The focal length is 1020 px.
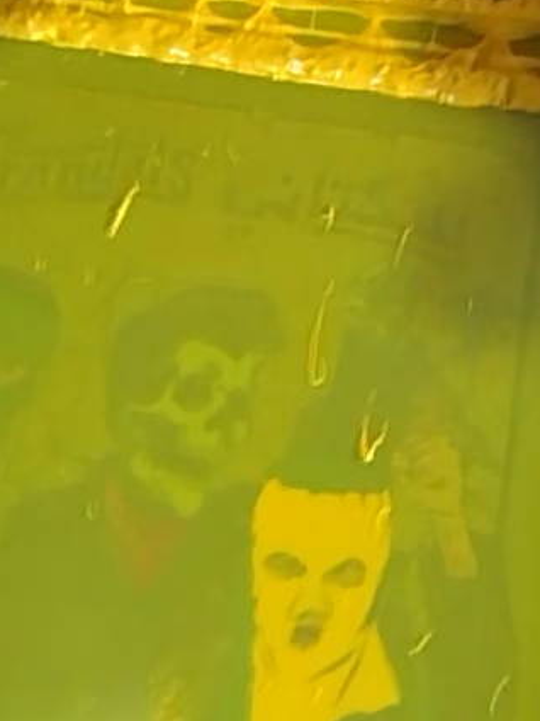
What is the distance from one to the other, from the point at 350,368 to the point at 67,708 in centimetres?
13.2

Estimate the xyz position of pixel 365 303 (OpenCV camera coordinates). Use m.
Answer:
(0.032, -0.019, 0.338)

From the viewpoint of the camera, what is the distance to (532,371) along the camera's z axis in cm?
32.3

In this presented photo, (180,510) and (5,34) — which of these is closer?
(180,510)

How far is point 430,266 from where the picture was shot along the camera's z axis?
0.341 meters

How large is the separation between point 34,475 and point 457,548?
0.429 ft

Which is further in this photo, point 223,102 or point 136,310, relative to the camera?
point 223,102

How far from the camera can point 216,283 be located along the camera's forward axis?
344 millimetres

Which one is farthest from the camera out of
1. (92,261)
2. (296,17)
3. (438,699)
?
(296,17)

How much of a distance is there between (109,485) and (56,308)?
6.5cm

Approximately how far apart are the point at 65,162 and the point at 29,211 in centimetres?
2.4

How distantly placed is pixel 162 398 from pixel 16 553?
0.065 m

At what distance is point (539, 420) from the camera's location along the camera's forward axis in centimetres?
31.6

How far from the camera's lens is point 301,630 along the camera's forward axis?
295 mm

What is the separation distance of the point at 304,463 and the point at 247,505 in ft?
0.073

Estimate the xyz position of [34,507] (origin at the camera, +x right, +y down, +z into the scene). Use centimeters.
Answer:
(-7.2, 4.5, 31.3)

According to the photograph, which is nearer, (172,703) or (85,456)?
(172,703)

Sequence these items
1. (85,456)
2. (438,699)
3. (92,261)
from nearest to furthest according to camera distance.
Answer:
(438,699) → (85,456) → (92,261)

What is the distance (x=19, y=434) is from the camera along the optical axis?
0.322 metres

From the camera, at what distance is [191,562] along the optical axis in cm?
30.5

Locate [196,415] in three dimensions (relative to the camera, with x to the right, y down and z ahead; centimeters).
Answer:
(-2.3, 1.8, 32.5)

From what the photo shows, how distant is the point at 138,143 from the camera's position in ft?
1.212

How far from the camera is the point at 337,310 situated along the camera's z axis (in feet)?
1.109
